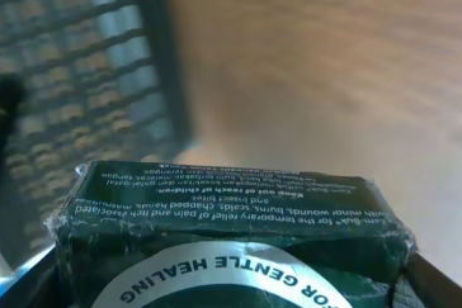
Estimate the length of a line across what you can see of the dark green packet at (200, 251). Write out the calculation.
Actual size ≈ 6.0 cm
Opposite edges: (57, 251), (413, 251)
Apparent size = 413 - 57 = 356 px
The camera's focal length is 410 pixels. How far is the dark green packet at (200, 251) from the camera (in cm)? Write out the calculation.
Distance from the camera = focal length · actual size / apparent size = 410 · 6.0 / 356 = 6.9 cm
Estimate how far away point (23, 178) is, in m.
0.427
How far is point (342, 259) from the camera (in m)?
0.069
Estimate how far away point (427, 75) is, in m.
0.217
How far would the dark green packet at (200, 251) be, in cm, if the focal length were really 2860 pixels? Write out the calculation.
Distance from the camera = focal length · actual size / apparent size = 2860 · 6.0 / 356 = 48.2 cm
